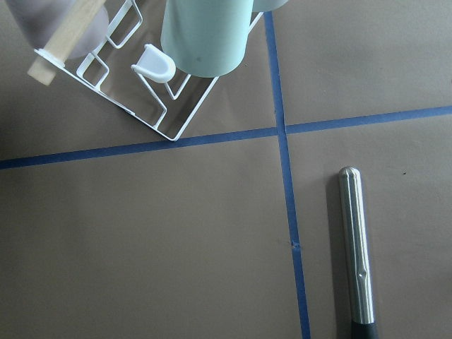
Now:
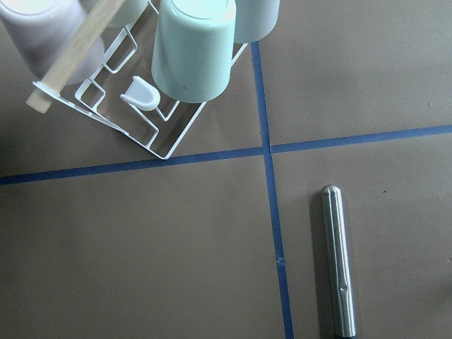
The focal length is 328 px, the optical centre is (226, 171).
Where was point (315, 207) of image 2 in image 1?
[332, 190]
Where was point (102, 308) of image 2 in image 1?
[110, 297]
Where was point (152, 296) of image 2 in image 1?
[162, 284]
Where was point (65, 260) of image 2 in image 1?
[70, 247]
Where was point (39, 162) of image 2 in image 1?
[39, 145]
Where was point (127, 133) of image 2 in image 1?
[133, 113]
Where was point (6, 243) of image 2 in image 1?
[7, 230]
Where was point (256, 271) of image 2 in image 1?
[270, 257]
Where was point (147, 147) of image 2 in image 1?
[155, 127]
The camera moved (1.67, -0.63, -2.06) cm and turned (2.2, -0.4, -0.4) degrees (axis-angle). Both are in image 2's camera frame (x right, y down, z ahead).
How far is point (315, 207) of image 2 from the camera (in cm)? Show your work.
Match in image 1: (332, 190)
Lens distortion: small
Without the rotation = (332, 190) rotated by (-2.2, 0.4, 0.4) degrees = (335, 203)
Shift in x = 335 − 315 = 20 px
Pixels from centre = 335 − 226 = 109 px
Depth = (focal length × move right − pixels from centre × move ahead) / shift = (328 × 1.67 − 109 × (-2.06)) / 20 = (547.76 − (-224.54)) / 20 = 772.3 / 20 = 38.6 cm
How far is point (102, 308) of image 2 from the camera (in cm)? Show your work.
Match in image 1: (110, 297)
Lens distortion: small
Without the rotation = (110, 297) rotated by (-2.2, 0.4, 0.4) degrees = (110, 311)
Shift in x = 110 − 102 = 8 px, too small to triangulate
Depth ≈ 38.8 cm
